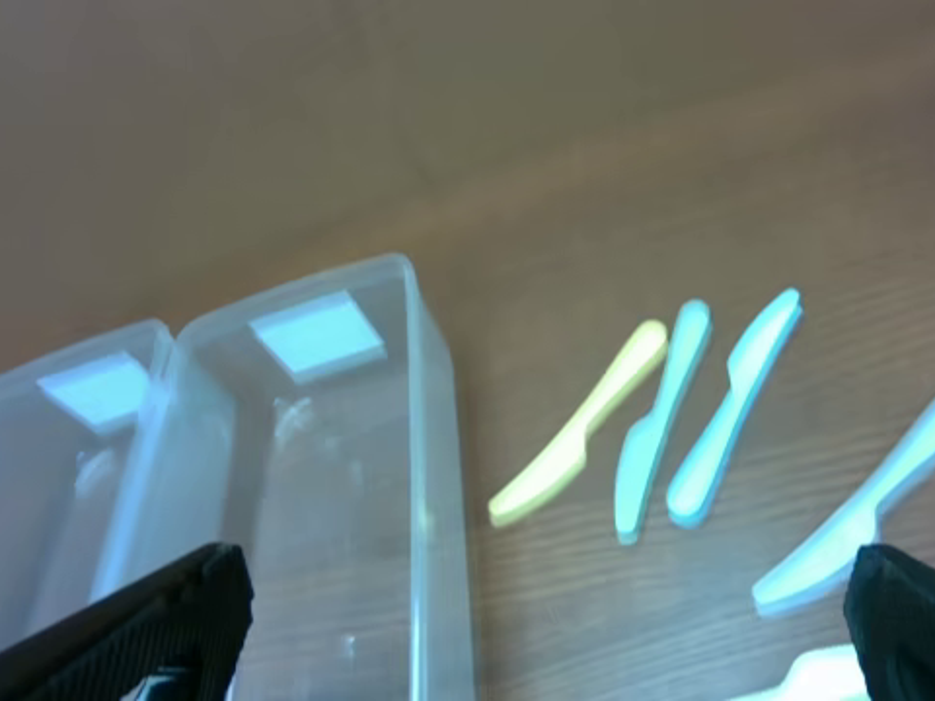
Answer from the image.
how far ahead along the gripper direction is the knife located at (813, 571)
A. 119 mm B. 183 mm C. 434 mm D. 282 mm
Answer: B.
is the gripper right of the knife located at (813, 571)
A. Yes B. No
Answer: B.
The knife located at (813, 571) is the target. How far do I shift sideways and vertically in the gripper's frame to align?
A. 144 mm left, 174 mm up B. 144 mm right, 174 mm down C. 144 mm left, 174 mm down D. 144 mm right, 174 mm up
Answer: B.
